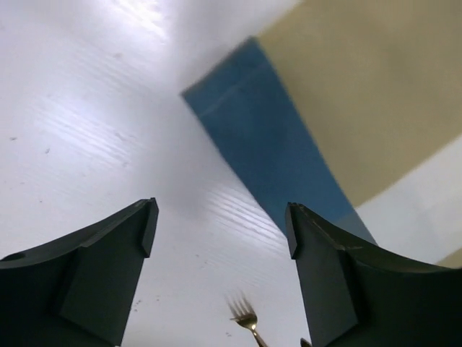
(1) The gold fork at pixel x=244, y=314: nearer than 10 cm to the end effector's fingertips? (yes/no)
Solution: No.
